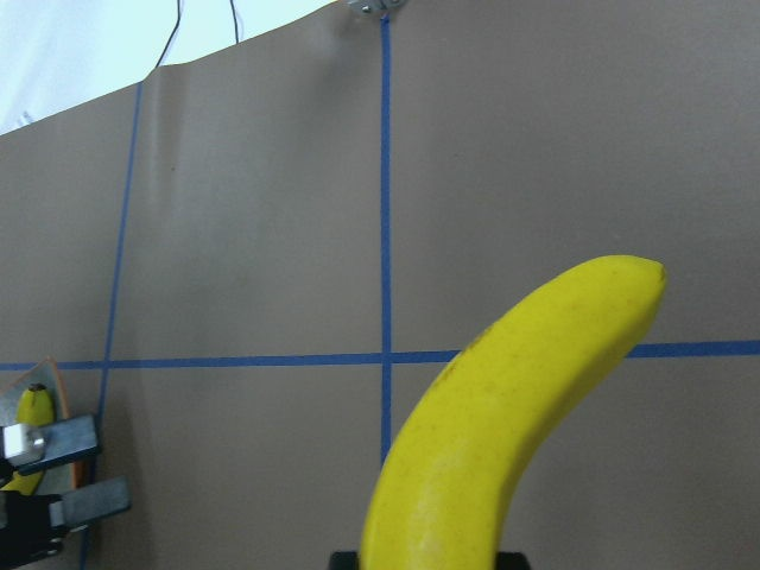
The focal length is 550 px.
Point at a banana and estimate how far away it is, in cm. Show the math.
Location: (463, 450)
Edge pixels: (442, 372), (544, 438)
Apparent size = sqrt((544 - 442)^2 + (438 - 372)^2) = 121 px
Real size: about 2.9 cm
Distance = focal length * real size / apparent size = 550 * 2.9 / 121 = 13.2 cm
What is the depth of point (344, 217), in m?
0.557
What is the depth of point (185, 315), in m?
0.639
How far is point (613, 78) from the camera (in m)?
0.454
